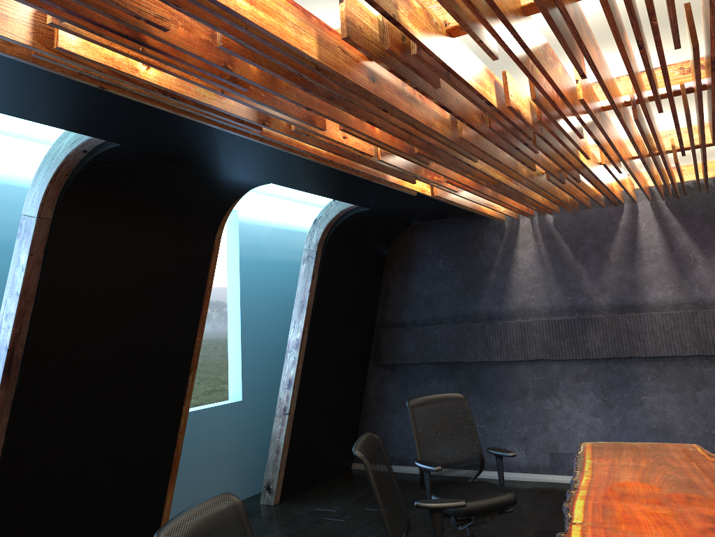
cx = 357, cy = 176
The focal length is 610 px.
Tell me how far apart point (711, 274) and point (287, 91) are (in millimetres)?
5424

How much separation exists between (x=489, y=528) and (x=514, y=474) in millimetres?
1650

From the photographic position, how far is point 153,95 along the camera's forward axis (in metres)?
2.84

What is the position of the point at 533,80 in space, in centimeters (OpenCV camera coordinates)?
(84, -46, 292)

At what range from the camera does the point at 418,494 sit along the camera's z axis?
6.60 meters

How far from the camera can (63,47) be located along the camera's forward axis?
90.6 inches

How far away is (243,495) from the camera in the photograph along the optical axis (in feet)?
22.5

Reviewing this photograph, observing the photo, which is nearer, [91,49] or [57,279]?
[91,49]

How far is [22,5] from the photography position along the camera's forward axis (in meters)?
2.25

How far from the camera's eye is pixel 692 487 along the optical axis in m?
3.47

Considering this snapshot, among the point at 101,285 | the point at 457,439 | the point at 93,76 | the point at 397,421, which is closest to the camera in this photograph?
the point at 93,76

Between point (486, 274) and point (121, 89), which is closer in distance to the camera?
point (121, 89)

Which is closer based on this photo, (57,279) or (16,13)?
(16,13)

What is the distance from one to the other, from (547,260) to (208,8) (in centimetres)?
597

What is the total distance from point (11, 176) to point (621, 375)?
6.29 meters

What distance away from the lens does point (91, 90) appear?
9.87 feet

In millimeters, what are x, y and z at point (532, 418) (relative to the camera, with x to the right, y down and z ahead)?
(1986, 2744, 6953)

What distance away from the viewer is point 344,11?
7.77 feet

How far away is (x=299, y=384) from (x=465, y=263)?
249cm

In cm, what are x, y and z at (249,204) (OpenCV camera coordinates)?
(-138, 36, 781)

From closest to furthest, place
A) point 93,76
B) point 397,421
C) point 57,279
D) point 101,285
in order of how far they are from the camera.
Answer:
point 93,76 < point 57,279 < point 101,285 < point 397,421

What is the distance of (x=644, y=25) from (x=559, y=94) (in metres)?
1.21

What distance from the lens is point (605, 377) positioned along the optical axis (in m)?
6.65
